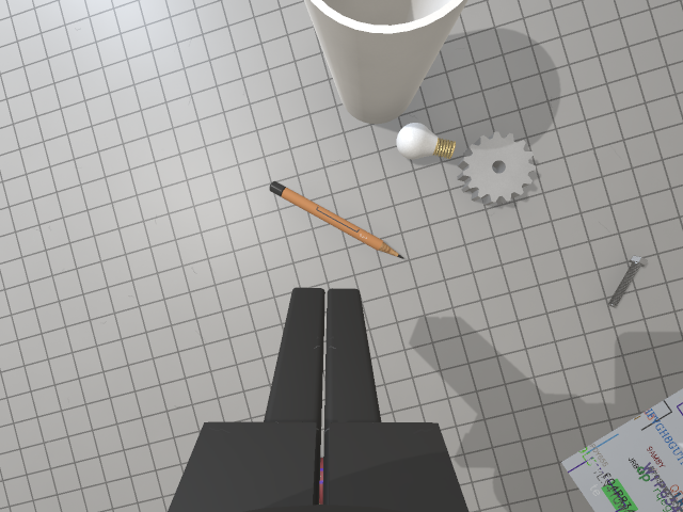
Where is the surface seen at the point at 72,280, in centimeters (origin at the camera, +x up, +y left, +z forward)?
(-1.8, 20.1, 24.6)

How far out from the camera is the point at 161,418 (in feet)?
0.790

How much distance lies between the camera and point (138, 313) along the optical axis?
0.795 ft

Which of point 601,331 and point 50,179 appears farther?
point 50,179

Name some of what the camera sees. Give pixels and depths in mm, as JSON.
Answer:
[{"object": "pen", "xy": [331, 219], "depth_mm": 225}, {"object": "bulb", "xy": [423, 143], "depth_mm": 209}, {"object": "bolt", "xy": [626, 280], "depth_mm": 215}, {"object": "gear", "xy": [504, 163], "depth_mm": 213}, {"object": "cup", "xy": [381, 52], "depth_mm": 135}]

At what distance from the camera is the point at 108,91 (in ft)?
0.802

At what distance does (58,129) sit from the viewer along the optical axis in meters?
0.247

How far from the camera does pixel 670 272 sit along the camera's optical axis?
0.219 meters

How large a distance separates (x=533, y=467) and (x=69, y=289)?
354mm

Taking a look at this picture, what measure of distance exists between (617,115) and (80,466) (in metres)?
0.455

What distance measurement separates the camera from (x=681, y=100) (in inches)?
8.61

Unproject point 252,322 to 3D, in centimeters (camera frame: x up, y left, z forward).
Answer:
(-4.8, 6.4, 23.7)

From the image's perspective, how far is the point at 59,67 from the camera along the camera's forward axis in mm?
247

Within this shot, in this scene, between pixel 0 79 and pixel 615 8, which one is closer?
pixel 615 8

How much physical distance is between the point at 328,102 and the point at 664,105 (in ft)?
0.738

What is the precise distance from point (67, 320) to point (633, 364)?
1.314ft

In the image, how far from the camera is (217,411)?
0.238 metres
